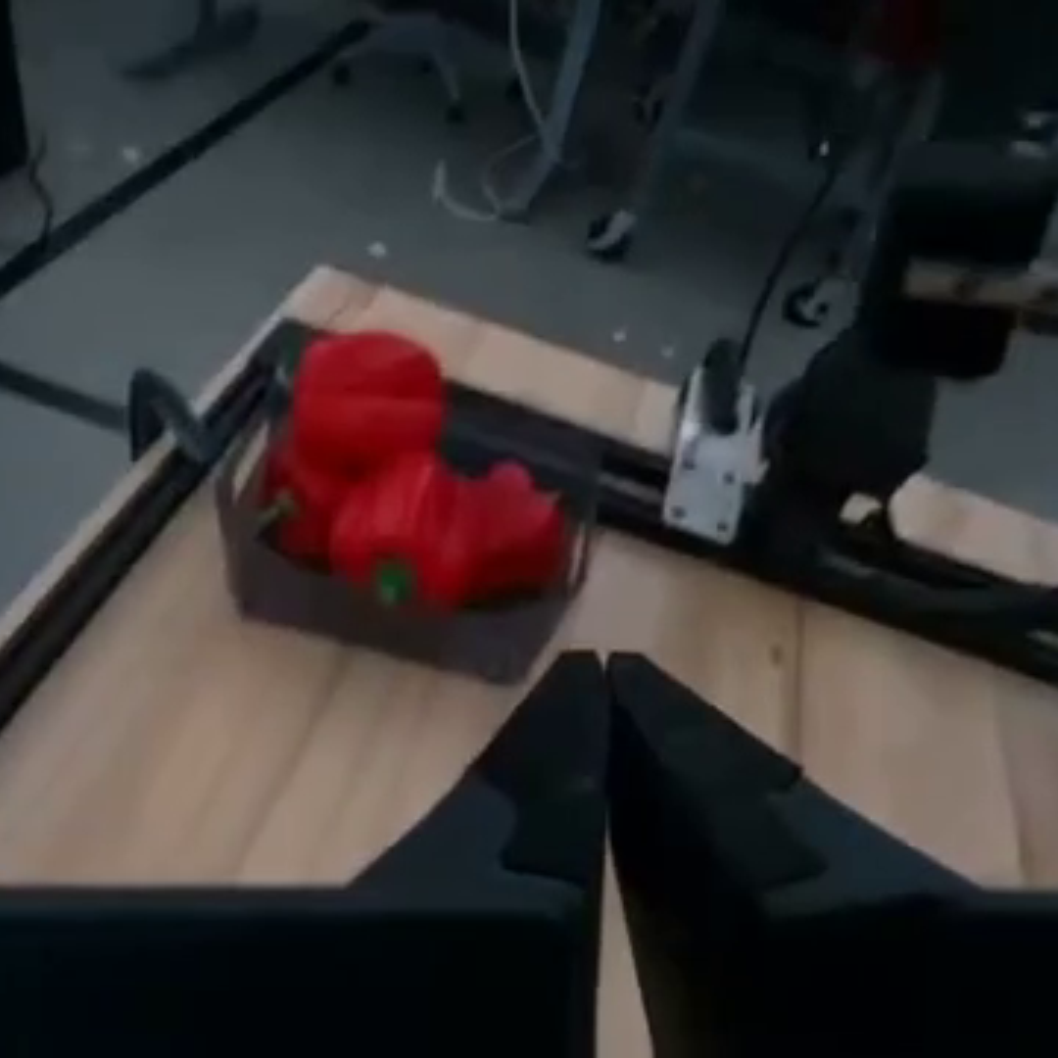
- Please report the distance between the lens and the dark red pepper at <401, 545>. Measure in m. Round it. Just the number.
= 0.47
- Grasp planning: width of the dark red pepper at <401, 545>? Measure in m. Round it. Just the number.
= 0.07
